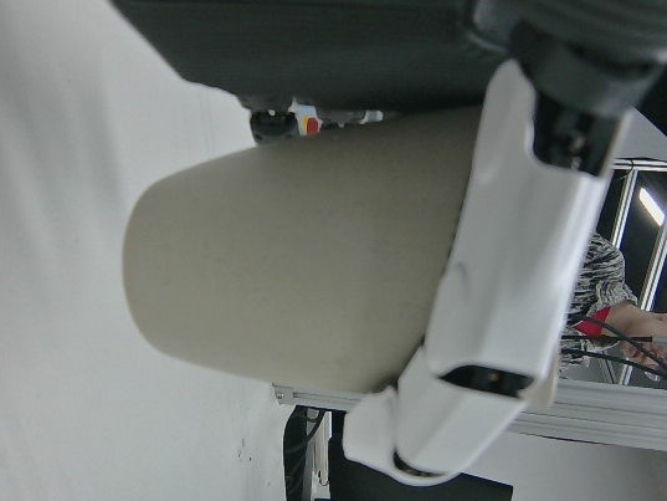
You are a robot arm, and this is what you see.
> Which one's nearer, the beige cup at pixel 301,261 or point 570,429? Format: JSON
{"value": "beige cup at pixel 301,261"}
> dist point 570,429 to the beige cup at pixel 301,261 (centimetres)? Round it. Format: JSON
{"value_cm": 59}
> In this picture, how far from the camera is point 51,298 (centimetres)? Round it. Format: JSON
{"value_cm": 28}
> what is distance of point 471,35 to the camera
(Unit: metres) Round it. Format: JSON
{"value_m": 0.08}
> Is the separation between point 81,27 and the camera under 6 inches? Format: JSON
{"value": false}
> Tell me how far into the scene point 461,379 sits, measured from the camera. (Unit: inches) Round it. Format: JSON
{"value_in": 4}
